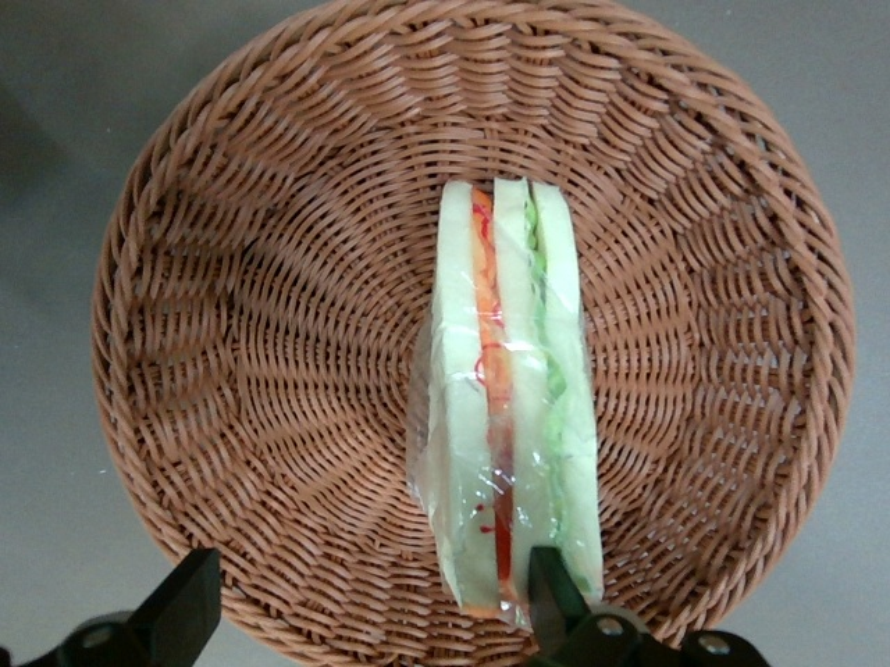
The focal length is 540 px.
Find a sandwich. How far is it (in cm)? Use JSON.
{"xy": [505, 475], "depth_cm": 15.3}
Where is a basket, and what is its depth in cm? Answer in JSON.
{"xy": [264, 284], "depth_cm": 24.5}
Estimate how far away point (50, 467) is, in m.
0.29
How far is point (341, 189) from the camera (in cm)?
23.4
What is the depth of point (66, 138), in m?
0.25
